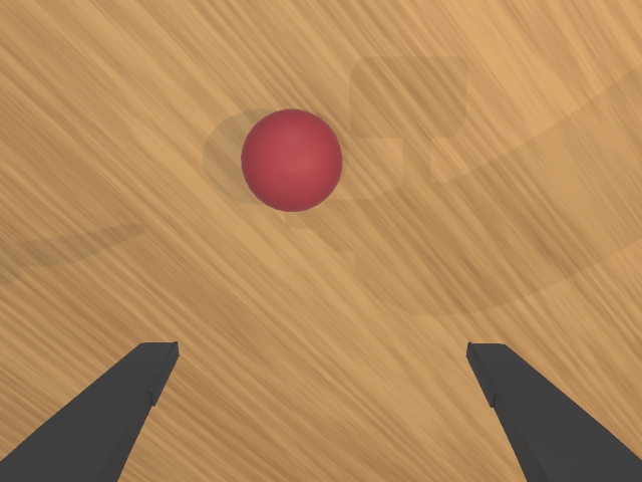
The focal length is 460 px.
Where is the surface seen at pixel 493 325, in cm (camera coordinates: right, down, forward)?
(12.2, 6.0, 32.9)

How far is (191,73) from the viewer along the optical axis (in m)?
0.272

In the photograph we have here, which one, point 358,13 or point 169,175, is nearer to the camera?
point 358,13

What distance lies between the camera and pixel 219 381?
13.62 inches

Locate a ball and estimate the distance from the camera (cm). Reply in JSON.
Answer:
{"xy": [291, 160], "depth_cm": 23.3}

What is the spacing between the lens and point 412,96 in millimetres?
276

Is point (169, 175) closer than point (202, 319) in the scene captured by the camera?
Yes

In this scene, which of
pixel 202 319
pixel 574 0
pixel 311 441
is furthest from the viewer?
pixel 311 441

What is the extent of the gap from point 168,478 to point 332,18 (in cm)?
36.4

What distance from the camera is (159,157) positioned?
289 mm

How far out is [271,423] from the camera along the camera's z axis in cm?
35.9

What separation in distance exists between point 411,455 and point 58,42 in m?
0.376

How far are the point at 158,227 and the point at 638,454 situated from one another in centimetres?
40.5

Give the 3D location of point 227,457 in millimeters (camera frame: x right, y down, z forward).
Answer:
(-75, 173, 371)

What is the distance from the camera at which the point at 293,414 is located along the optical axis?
356 mm

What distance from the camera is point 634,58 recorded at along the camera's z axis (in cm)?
26.8

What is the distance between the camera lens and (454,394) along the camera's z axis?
349 millimetres

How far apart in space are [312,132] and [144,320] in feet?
0.617
